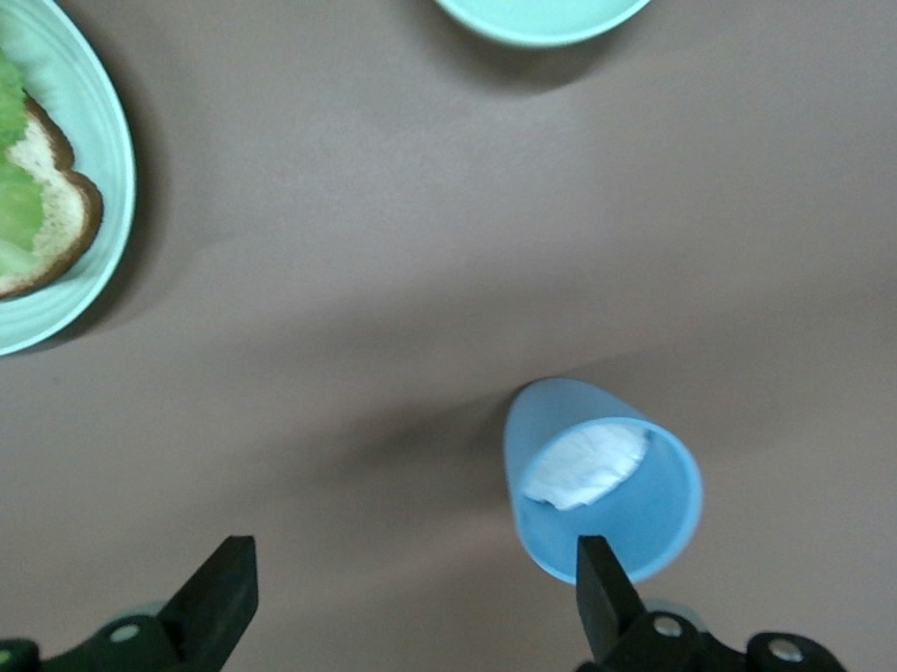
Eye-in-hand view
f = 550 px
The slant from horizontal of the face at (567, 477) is 9°.
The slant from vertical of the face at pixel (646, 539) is 2°.
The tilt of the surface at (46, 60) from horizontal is 6°.
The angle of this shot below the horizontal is 78°.
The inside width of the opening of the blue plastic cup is 7.4 cm.
